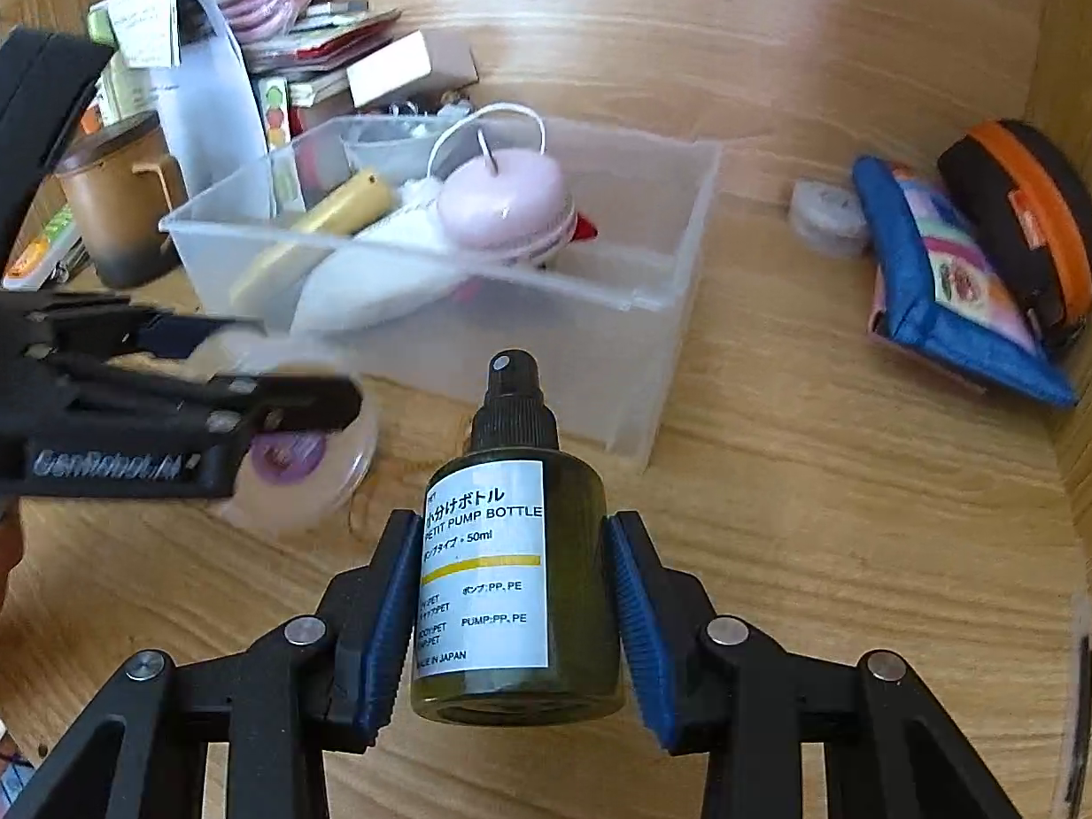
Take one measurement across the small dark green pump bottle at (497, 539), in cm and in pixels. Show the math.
Physical span ≈ 3.5 cm
Edge pixels: (424, 545), (601, 531)
Span in the image = √((601 - 424)² + (545 - 531)²) = 178 px
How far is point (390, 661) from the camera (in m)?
0.078
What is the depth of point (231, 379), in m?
0.137
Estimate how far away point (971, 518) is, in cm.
17.1
